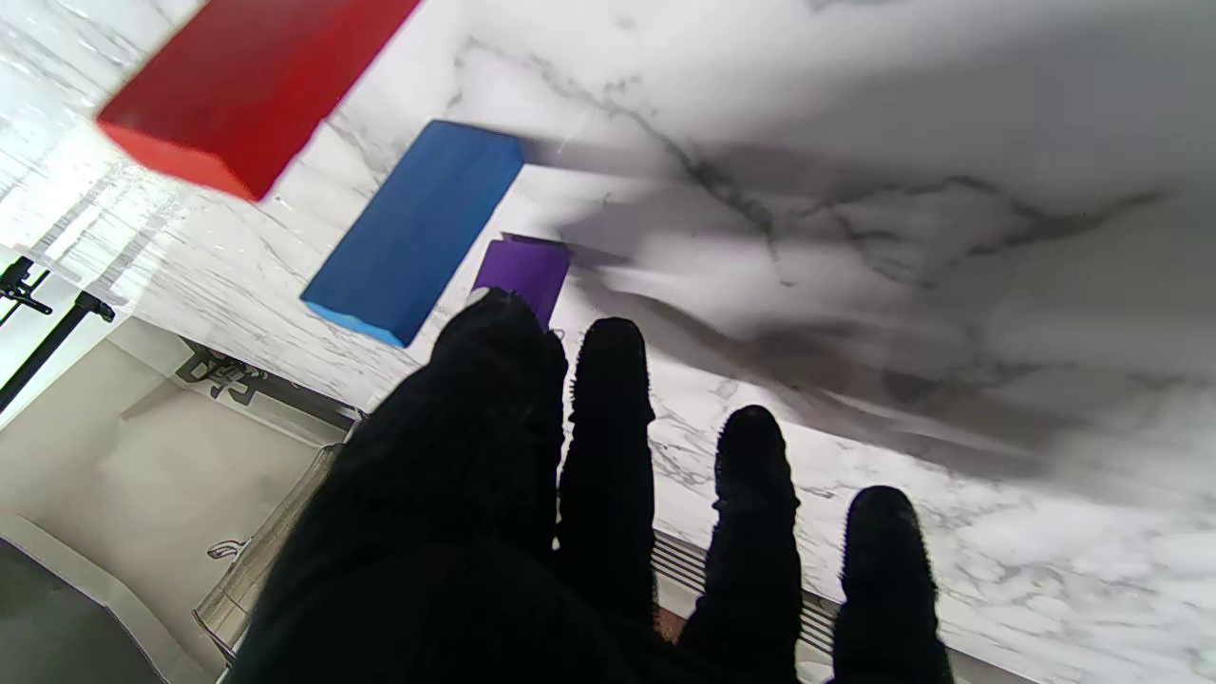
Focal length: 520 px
If someone pokes the left side of the purple domino at column 525, row 264 from the camera's perspective, does it slide farther or closer with respect to the red domino at column 217, row 112?
Answer: farther
Making a collage where they overlap and the real depth order is kept, which of the red domino at column 217, row 112 or the purple domino at column 525, row 264 goes behind?
Answer: the purple domino
Suppose we store range-from-camera for the blue domino at column 373, row 291 and the red domino at column 217, row 112. Which gets the maximum of the two ranges, the red domino at column 217, row 112 or the blue domino at column 373, row 291?
Answer: the blue domino
Tap the purple domino at column 525, row 264 on its side farthest from the red domino at column 217, row 112. Does it scoot right or left as the camera sees it?
Answer: left
